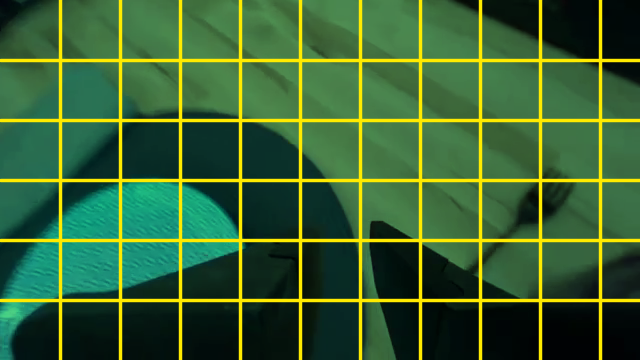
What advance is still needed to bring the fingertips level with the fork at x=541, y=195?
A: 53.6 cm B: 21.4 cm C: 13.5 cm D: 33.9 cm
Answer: C
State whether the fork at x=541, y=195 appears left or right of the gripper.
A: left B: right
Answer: B
